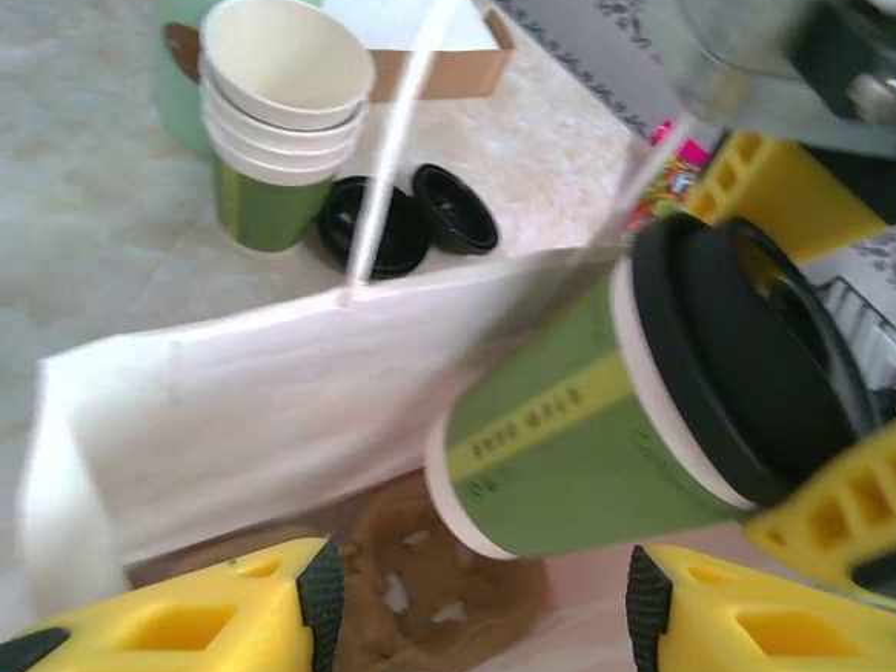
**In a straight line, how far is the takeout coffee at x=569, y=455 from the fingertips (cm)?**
7.1cm

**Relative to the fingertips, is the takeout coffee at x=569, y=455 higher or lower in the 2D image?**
higher

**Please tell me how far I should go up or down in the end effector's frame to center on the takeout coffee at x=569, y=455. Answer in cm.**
2.3cm down

